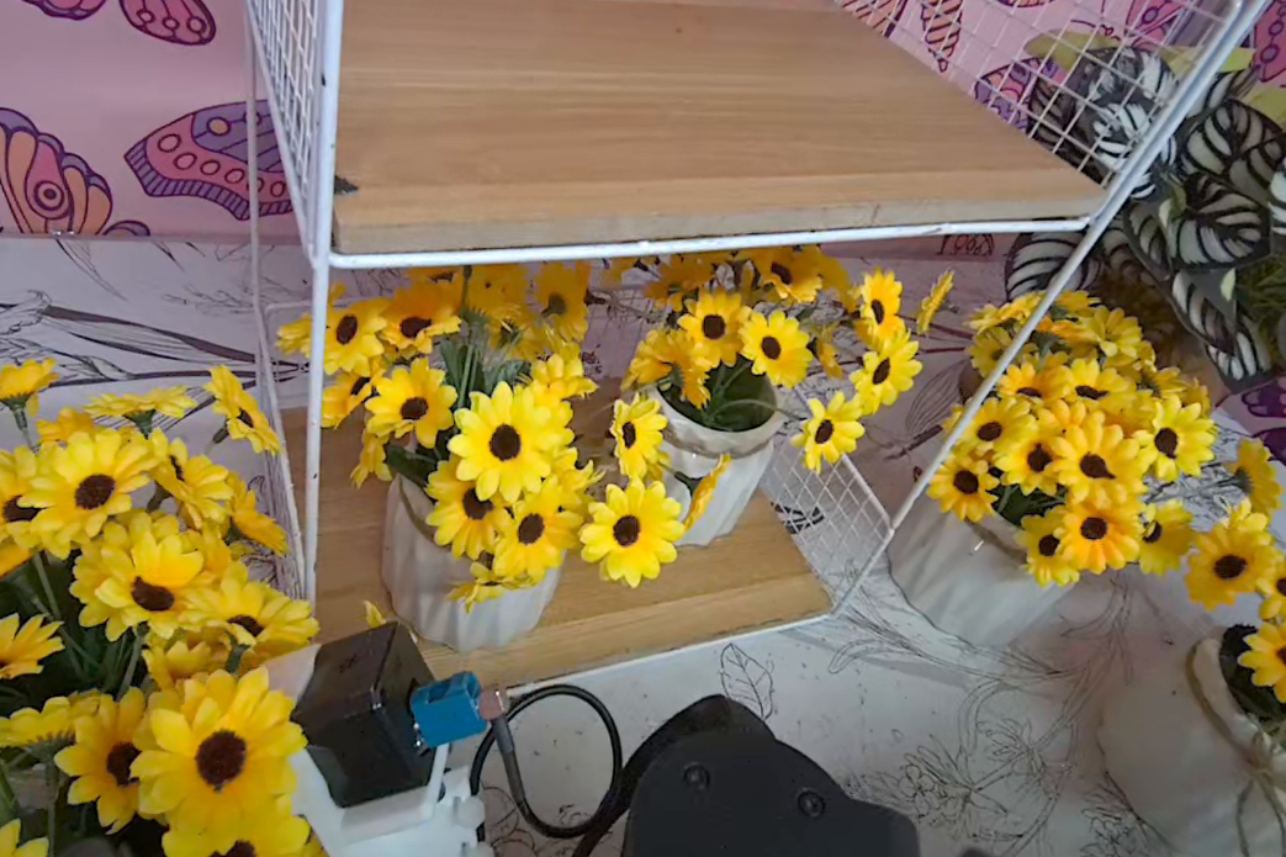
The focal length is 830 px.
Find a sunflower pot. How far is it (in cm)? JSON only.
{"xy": [1194, 760], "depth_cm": 39.7}
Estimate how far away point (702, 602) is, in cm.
45.3
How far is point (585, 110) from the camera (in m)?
0.290
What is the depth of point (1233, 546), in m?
0.368
